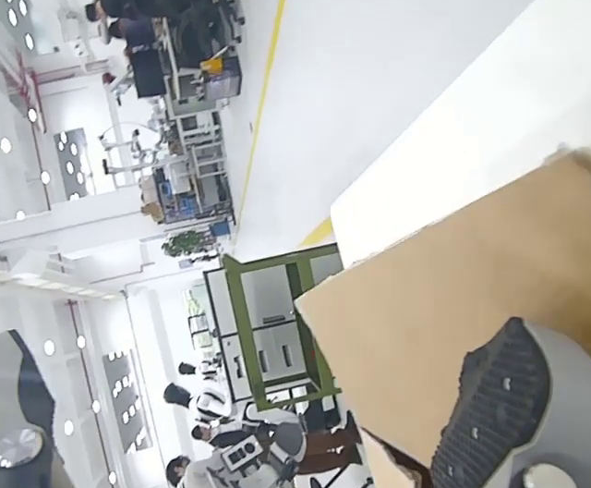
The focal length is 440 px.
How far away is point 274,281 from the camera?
210.4 cm

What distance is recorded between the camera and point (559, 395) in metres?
0.075

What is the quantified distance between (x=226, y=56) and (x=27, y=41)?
149.97 inches

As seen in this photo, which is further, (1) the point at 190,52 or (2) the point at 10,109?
(2) the point at 10,109

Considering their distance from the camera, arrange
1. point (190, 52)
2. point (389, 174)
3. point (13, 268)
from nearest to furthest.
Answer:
point (389, 174) → point (190, 52) → point (13, 268)

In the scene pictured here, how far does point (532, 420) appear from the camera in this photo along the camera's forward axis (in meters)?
0.074

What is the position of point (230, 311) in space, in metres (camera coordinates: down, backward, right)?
(0.338, -2.158, -0.342)

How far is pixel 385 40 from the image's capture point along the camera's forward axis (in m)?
1.878

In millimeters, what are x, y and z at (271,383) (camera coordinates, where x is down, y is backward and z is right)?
(696, -2144, -139)

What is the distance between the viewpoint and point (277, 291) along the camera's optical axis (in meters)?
2.127

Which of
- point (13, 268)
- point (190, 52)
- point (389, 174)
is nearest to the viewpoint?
point (389, 174)

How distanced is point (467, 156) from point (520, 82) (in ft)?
0.282

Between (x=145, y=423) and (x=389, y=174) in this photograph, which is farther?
(x=145, y=423)

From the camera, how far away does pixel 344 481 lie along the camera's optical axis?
3.238m

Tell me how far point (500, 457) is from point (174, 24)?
4.948 m

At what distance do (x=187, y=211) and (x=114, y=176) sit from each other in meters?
1.256

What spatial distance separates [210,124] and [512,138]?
603.9 centimetres

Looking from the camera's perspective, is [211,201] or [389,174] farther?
[211,201]

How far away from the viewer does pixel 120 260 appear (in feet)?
22.307

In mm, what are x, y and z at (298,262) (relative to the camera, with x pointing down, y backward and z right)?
(90, -2005, -5)

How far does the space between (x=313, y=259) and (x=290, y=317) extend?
1.121 feet

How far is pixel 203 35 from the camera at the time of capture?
4475 millimetres

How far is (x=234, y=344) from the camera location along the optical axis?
218.6 centimetres
